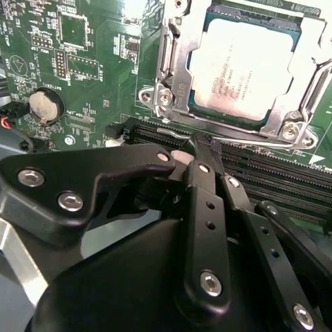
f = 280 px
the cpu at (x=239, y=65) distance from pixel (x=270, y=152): 6 centimetres.
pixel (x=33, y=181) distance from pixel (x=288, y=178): 14 centimetres.
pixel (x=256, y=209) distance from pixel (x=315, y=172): 6 centimetres.
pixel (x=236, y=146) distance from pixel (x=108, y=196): 9 centimetres.
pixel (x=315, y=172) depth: 15 centimetres.
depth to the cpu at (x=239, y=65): 13 centimetres.
